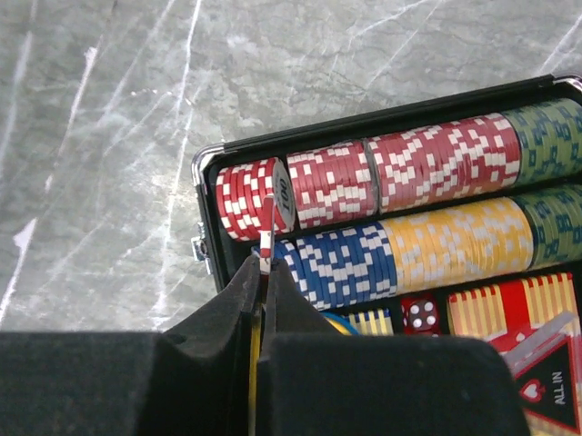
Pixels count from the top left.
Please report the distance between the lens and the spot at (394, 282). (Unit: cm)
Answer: 19.3
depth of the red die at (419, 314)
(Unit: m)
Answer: 0.212
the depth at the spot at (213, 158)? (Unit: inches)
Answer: 7.9
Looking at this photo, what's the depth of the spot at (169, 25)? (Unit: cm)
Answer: 23.2
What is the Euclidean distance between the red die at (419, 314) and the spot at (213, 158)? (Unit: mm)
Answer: 137
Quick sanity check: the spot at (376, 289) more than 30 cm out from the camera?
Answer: Nope
